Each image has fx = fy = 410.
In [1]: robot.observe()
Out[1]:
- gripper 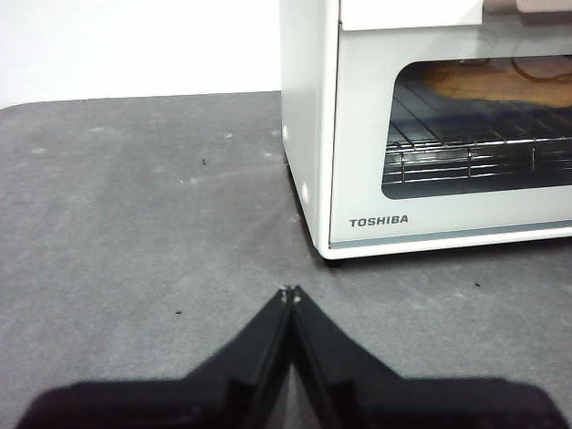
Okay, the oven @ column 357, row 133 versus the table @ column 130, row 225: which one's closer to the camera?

The oven.

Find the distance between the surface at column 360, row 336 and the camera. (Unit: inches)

About 10.3 inches.

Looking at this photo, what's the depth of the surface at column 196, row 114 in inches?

About 24.2 inches.

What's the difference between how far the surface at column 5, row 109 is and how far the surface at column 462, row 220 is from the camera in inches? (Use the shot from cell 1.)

About 14.4 inches.

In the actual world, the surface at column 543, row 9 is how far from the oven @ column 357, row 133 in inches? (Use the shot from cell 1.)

About 4.0 inches.

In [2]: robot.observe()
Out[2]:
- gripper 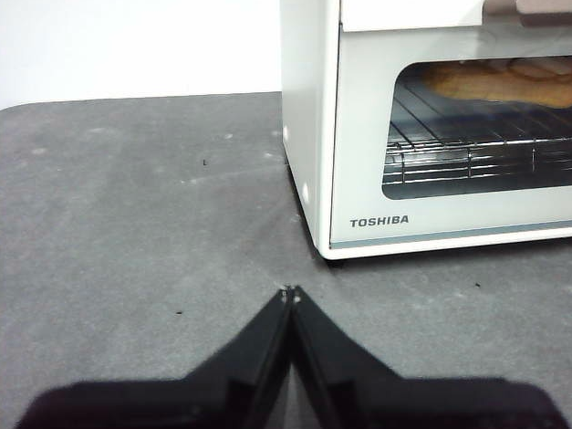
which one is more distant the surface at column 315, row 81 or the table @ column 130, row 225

The table @ column 130, row 225.

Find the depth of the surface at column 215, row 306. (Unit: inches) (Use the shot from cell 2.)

About 11.2 inches.

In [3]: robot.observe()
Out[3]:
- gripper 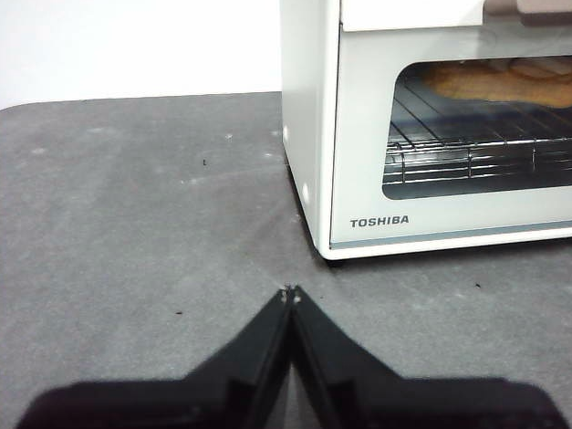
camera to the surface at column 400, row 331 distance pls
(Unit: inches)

About 10.5 inches.

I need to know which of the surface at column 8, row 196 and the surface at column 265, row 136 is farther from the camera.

The surface at column 265, row 136.

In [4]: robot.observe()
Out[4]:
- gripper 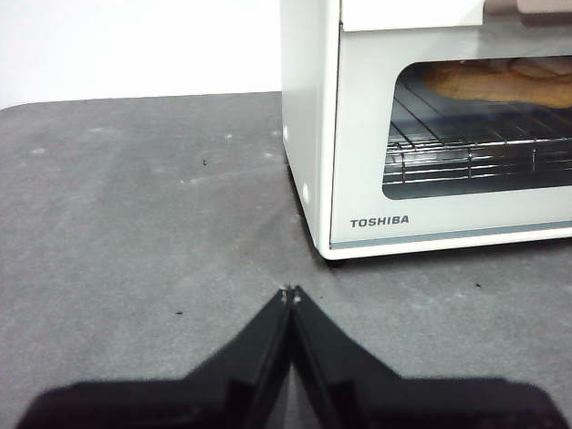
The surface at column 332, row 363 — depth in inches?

About 3.3 inches.

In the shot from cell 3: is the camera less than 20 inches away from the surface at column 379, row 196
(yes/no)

Yes.

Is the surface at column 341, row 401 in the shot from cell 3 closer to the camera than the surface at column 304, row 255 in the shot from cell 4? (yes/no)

Yes.

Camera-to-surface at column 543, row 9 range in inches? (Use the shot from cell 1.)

About 7.3 inches.

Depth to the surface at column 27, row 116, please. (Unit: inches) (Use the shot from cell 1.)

About 24.6 inches.

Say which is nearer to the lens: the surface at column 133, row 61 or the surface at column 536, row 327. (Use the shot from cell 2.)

The surface at column 536, row 327.

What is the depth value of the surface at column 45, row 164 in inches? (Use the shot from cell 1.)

About 18.8 inches.

